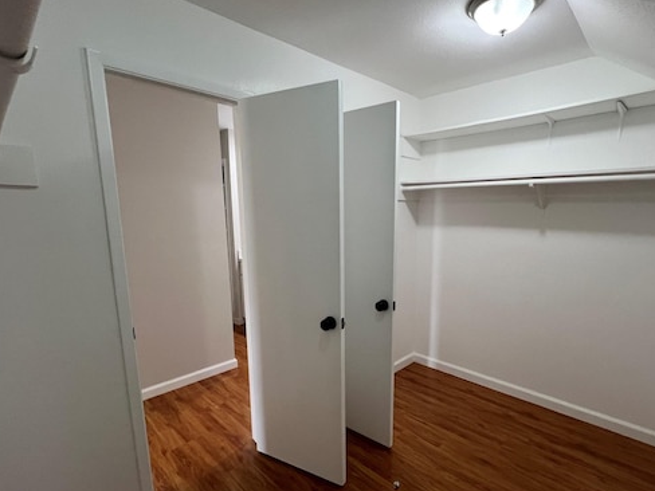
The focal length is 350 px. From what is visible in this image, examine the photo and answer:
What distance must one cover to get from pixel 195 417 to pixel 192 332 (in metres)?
0.76

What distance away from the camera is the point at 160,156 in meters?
2.88

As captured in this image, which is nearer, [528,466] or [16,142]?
[16,142]

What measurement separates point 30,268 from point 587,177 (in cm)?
274

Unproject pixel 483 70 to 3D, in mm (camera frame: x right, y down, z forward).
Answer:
(1077, -1182, 2384)

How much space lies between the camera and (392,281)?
201cm

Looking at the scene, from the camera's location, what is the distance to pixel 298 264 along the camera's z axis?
5.86ft

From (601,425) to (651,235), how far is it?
1.31 meters

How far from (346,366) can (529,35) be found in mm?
2206

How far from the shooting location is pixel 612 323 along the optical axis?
2.07m

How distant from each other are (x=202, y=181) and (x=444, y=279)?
7.30 ft

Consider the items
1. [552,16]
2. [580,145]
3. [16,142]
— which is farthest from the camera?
[580,145]

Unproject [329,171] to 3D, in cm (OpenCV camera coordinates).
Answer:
(2, -33, 164)

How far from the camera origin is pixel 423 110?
3.05 m

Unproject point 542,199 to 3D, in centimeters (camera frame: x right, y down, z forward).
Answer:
(150, -32, 231)

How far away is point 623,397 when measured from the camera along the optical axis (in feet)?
6.64

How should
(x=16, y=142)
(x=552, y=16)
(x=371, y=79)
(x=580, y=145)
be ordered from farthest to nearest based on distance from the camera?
1. (x=371, y=79)
2. (x=580, y=145)
3. (x=552, y=16)
4. (x=16, y=142)

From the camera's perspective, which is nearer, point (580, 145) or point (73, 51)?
point (73, 51)

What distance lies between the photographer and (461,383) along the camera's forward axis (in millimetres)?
2811

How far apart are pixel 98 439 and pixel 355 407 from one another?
4.56 feet

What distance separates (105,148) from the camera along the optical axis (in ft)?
5.20

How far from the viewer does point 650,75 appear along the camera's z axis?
6.04ft

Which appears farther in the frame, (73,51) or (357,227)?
(357,227)
